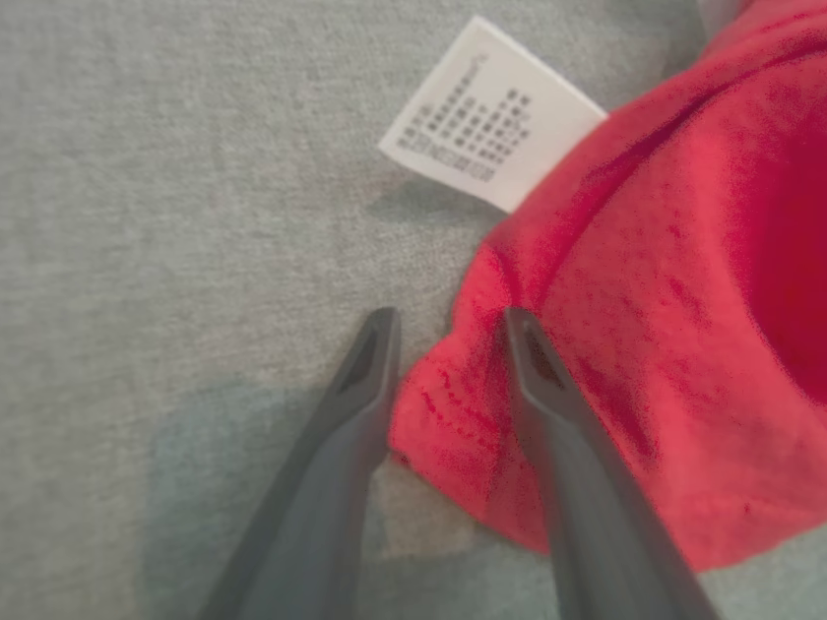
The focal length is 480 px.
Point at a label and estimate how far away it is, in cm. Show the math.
Position in the image: (491, 113)
Endpoints: (448, 185), (542, 61)
Size in pixels = sqrt((542 - 448)^2 + (185 - 61)^2) = 156 px
Actual size ≈ 2.6 cm
Distance from the camera = focal length * actual size / size in pixels = 480 * 2.6 / 156 = 8.0 cm
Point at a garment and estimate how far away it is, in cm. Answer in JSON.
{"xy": [765, 285], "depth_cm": 9.6}
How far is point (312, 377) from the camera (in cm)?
8.4
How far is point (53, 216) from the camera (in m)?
0.08
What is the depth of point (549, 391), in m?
0.08
